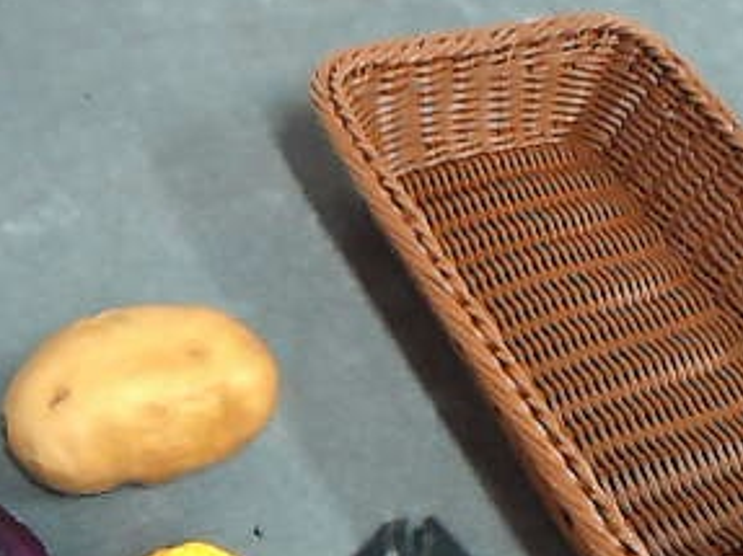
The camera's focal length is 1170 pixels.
**Question:** length the potato at (146,394) please
(a) 9.5 cm
(b) 15.2 cm
(c) 6.0 cm
(d) 24.1 cm
**Answer:** a

**Question:** What's the actual width across the potato at (146,394)?
(a) 2.1 cm
(b) 6.2 cm
(c) 3.6 cm
**Answer:** b

**Question:** Work out how far the woven reddish-brown basket at (733,415) is from the potato at (146,394).
(a) 135.6 cm
(b) 44.7 cm
(c) 77.8 cm
(d) 25.6 cm
**Answer:** d

